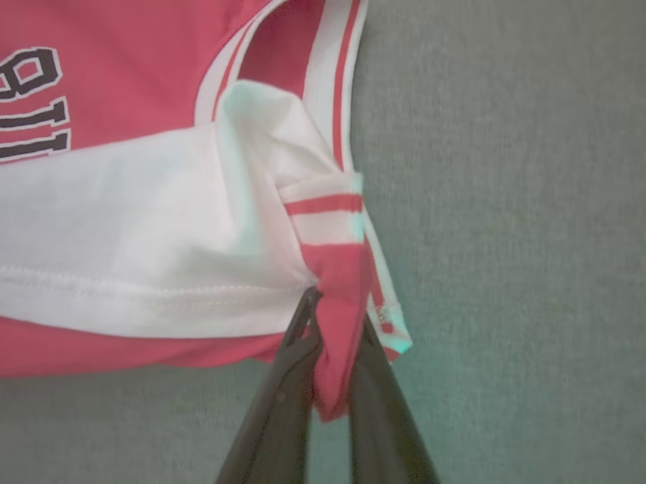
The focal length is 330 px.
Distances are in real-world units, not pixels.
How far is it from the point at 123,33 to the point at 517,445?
0.871ft

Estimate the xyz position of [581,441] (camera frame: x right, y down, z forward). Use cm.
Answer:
(11.2, 8.6, 13.2)

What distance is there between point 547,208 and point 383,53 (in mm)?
107

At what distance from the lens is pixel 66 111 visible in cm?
15.8

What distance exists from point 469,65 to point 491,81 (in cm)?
1.3

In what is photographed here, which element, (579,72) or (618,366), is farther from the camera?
(579,72)

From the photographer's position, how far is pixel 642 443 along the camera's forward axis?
5.16 inches

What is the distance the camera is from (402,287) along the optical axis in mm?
145

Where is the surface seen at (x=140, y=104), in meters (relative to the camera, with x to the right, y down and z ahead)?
(-0.085, -0.064, 0.158)

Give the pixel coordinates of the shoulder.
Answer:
(339,288)

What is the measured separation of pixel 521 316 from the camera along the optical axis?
5.59 inches

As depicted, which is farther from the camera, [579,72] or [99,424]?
[579,72]

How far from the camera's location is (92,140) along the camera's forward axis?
15.3 cm

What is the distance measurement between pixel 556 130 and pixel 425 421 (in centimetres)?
14.8

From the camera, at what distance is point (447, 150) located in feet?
0.513

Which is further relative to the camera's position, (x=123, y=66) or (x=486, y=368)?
(x=123, y=66)

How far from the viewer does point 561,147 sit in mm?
156

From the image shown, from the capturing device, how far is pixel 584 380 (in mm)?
137
